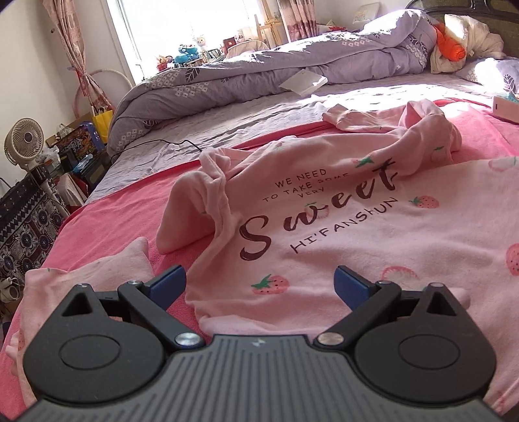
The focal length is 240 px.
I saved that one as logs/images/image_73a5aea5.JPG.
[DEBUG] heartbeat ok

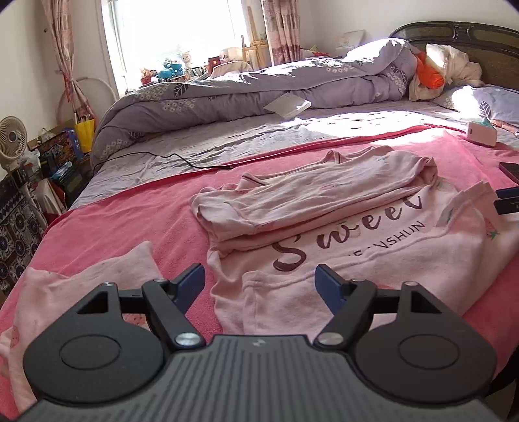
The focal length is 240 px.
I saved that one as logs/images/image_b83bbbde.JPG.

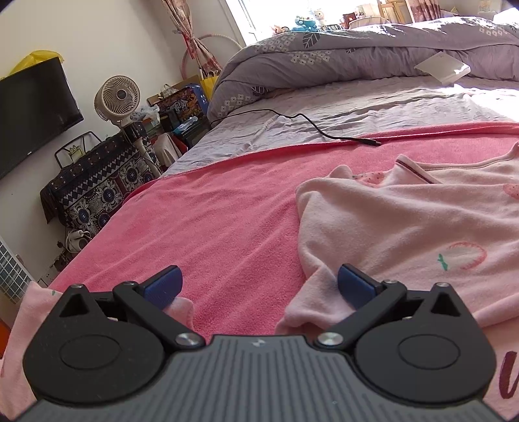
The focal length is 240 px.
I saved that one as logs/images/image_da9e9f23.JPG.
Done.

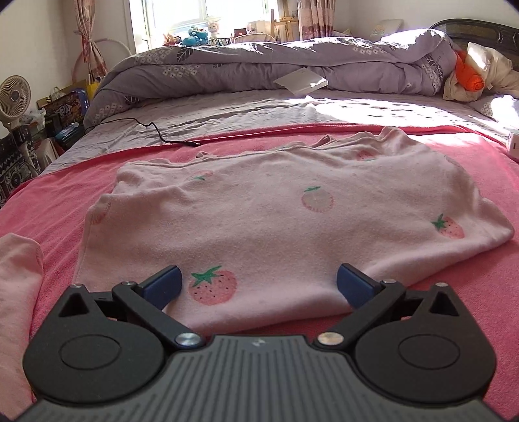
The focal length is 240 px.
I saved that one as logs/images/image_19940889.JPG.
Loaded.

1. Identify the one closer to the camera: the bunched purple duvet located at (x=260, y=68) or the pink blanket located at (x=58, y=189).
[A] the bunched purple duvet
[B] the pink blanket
[B] the pink blanket
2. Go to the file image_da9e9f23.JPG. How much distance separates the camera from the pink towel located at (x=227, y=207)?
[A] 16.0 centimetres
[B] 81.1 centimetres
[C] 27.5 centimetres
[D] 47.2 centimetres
[C] 27.5 centimetres
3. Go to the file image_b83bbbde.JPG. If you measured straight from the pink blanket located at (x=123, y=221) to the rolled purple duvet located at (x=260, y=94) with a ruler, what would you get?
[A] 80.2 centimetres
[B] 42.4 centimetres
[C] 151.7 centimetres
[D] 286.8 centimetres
[A] 80.2 centimetres
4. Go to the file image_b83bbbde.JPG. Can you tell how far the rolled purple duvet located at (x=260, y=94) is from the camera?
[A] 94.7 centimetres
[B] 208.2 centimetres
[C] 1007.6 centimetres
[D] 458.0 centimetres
[A] 94.7 centimetres
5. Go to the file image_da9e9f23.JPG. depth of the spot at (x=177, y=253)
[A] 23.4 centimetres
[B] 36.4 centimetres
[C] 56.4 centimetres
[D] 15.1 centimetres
[A] 23.4 centimetres
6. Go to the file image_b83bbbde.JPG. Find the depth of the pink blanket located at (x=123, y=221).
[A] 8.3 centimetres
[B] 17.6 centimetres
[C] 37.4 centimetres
[C] 37.4 centimetres
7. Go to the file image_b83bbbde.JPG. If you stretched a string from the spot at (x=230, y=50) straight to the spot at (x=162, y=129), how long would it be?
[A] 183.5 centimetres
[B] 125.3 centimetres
[A] 183.5 centimetres
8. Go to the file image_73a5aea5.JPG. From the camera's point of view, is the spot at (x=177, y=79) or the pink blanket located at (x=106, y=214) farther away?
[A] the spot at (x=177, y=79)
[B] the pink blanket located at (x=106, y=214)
[A] the spot at (x=177, y=79)
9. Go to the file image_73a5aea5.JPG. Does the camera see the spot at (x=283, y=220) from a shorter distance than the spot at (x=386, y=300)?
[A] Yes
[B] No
[B] No
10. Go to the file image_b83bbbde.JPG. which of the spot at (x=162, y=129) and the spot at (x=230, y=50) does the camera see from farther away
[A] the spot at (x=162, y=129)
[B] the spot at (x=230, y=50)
[B] the spot at (x=230, y=50)
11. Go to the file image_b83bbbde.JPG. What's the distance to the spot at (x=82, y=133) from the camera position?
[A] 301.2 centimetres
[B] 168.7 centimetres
[B] 168.7 centimetres
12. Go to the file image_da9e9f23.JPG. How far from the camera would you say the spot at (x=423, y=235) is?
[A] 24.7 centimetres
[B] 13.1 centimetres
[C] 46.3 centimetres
[B] 13.1 centimetres
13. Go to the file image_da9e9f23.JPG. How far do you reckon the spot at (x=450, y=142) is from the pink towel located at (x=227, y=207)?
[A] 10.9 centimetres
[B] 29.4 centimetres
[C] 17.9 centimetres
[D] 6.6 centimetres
[B] 29.4 centimetres
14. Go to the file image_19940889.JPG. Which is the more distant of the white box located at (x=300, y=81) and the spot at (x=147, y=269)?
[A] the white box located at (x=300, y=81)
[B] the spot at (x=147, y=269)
[A] the white box located at (x=300, y=81)
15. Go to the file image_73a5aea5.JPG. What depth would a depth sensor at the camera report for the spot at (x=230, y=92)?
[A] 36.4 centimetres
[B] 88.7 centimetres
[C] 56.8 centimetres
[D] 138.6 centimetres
[B] 88.7 centimetres
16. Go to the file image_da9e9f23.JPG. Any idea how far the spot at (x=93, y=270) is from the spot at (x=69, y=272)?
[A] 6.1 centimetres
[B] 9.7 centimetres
[A] 6.1 centimetres
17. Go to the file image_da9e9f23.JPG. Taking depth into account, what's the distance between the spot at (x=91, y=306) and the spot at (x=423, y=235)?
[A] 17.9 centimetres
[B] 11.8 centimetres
[A] 17.9 centimetres
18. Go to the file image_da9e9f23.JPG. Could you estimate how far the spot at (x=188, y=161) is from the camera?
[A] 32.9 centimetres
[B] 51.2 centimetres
[B] 51.2 centimetres
